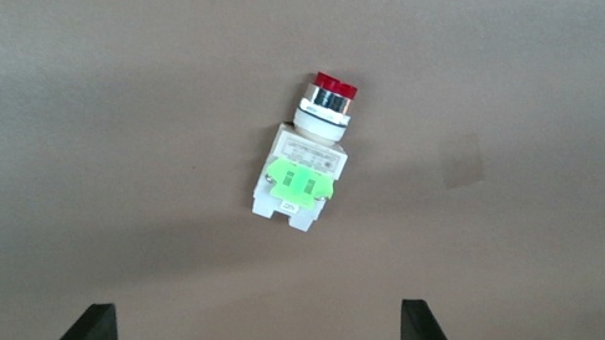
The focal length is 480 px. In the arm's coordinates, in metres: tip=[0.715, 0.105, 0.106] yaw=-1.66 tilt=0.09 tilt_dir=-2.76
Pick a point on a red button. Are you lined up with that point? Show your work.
Red button: pixel (306, 161)
Spot straight below the gripper: (265, 214)
Error right in the picture ≈ 0.022 m
Error up in the picture ≈ 0.030 m
Picture right, in the arm's axes = (cos(yaw), sin(yaw)) = (cos(-1.66), sin(-1.66)) = (-0.089, -0.996)
Picture up, in the arm's axes = (-sin(yaw), cos(yaw)) = (0.996, -0.089)
Move = error right × picture right + error up × picture up = 0.022 × (-0.089, -0.996) + 0.030 × (0.996, -0.089) = (0.028, -0.025) m
Goal = tip + move = (0.715, 0.105) + (0.028, -0.025) = (0.743, 0.080) m
Length of the move = √(0.028² + (-0.025)²) = 0.038 m
Lined up (within 0.02 m)? 0.038 ≥ 0.02, so no
